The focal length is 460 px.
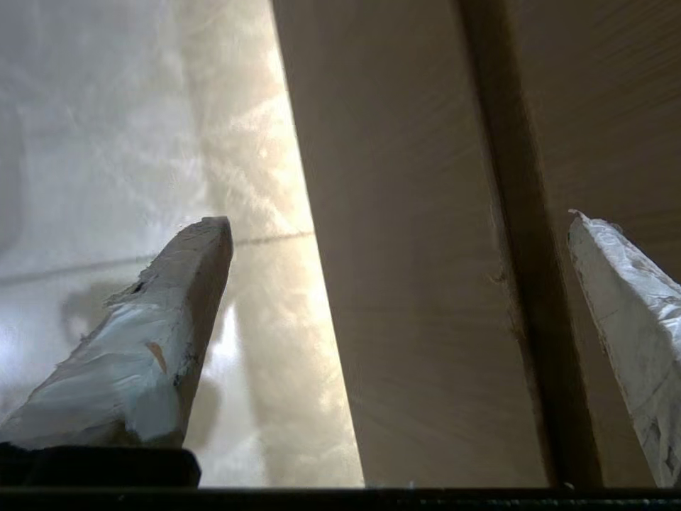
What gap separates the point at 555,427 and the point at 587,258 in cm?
11.4

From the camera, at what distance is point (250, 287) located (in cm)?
62.5

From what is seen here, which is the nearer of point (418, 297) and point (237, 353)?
point (418, 297)

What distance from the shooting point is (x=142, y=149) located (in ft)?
1.960

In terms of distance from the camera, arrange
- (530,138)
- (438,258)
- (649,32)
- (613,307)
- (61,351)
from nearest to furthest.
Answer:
(613,307)
(649,32)
(530,138)
(438,258)
(61,351)

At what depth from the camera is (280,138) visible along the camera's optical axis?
0.662 meters

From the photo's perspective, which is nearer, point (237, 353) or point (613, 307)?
point (613, 307)

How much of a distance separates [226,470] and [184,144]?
1.399 ft

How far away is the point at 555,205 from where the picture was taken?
0.553 feet

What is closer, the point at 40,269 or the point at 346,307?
the point at 346,307

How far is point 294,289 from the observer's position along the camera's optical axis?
64.5 centimetres

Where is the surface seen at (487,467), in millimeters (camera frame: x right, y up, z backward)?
(79, -113, -237)

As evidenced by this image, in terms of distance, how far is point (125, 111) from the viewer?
1.953 feet

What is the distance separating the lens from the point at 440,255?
0.806ft

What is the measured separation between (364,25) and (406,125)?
76 mm

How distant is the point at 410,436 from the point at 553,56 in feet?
0.846

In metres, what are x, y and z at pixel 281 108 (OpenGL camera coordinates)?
(-0.083, 0.213, -0.669)

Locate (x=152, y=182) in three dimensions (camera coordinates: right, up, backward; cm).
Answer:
(-23.9, 9.3, -59.6)

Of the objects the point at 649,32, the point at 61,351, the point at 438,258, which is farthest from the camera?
the point at 61,351

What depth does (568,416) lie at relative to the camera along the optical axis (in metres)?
0.182

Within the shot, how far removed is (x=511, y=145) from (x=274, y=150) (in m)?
0.510

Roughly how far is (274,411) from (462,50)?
533 mm

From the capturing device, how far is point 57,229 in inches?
21.87
